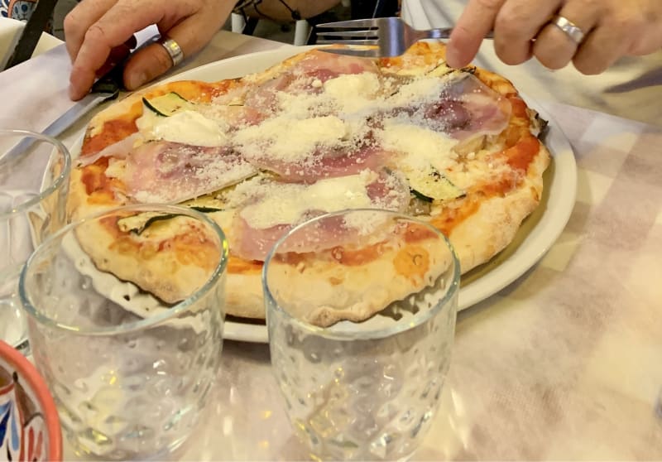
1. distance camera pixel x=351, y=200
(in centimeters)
The depth is 61.3cm.
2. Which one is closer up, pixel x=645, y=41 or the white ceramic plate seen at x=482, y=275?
The white ceramic plate seen at x=482, y=275 is nearer.
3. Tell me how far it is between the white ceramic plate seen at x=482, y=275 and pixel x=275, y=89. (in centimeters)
Roughly 23.6cm.
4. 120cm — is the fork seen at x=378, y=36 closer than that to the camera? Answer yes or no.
yes
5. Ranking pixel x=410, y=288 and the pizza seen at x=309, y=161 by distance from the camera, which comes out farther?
The pizza seen at x=309, y=161 is the more distant one.
